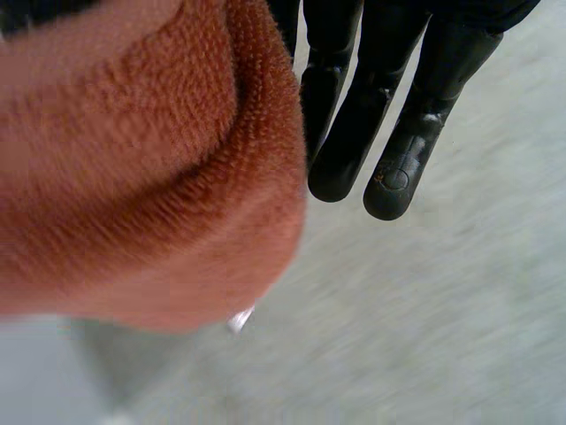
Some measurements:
3D distance between the spot at pixel 343,205 and the spot at pixel 184,413 = 391 mm
distance from camera to the spot at pixel 184,413 = 509 mm
dist the spot at pixel 485,260 to the spot at pixel 529,186 = 141 mm
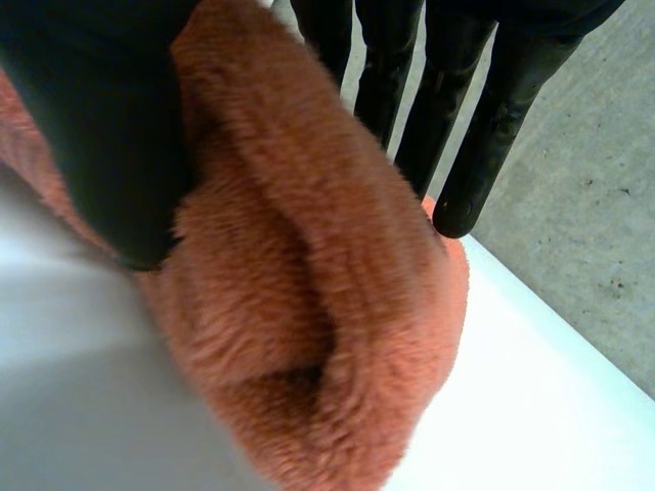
3D distance between the spot at pixel 380,94 and the spot at pixel 518,172 = 502 mm
distance from camera to the spot at pixel 640,146 = 487 mm
dist the spot at pixel 650,190 to the spot at pixel 585,471 = 408 mm
